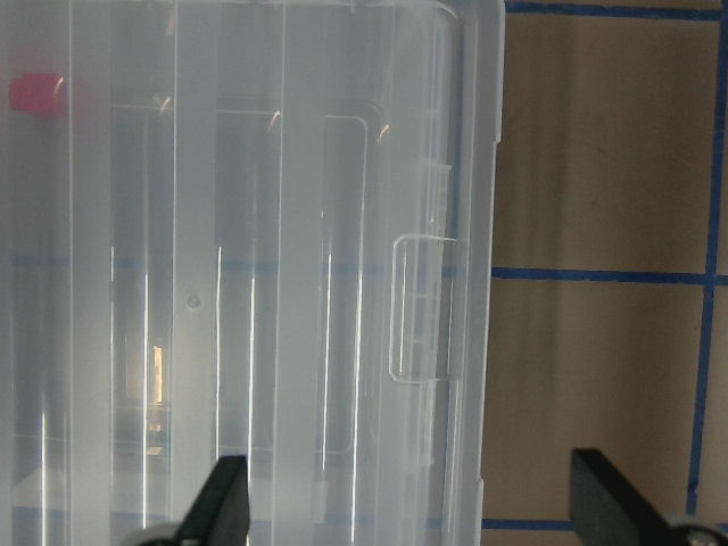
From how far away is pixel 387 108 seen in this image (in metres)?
0.373

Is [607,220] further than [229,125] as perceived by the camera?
Yes

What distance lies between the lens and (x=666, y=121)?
0.478 m

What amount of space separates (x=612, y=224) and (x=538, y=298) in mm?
95

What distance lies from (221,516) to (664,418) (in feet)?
1.628

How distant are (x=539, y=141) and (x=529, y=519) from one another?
13.90 inches

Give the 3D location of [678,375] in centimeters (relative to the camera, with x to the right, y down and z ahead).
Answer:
(29.2, 9.6, 49.3)

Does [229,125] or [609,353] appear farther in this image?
[609,353]

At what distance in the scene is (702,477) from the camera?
50.0 centimetres

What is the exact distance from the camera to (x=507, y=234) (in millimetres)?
483

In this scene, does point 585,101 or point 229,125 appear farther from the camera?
point 585,101

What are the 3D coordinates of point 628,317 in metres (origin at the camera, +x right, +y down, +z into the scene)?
(0.242, 0.042, 0.489)

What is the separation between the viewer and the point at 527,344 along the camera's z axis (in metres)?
0.490

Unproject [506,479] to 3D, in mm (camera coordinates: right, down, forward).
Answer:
(132, 195, 498)

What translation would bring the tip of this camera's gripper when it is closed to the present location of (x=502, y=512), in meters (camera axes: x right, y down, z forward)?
(0.117, 0.169, 0.340)

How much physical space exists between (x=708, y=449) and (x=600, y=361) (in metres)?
0.137

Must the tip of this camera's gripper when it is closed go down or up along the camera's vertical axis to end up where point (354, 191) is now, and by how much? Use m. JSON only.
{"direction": "up", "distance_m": 0.117}

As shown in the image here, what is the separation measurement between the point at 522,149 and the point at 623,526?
1.344ft

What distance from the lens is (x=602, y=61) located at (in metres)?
0.474

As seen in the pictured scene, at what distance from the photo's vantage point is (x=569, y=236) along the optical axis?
484 millimetres

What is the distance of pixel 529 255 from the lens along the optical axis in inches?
19.07

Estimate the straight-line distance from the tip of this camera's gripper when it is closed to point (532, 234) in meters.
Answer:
0.364

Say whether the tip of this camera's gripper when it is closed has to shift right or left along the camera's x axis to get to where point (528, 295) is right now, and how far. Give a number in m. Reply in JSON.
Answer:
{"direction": "right", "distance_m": 0.137}

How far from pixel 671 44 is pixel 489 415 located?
37.5cm

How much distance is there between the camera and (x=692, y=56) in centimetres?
47.4
